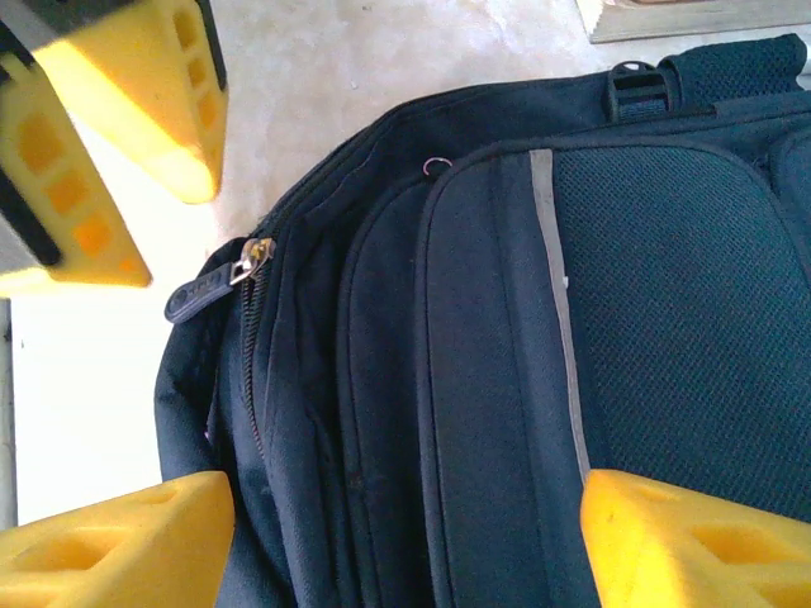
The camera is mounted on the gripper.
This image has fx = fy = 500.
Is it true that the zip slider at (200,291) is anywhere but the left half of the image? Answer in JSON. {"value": "no"}
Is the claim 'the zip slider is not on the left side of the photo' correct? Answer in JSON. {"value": "no"}
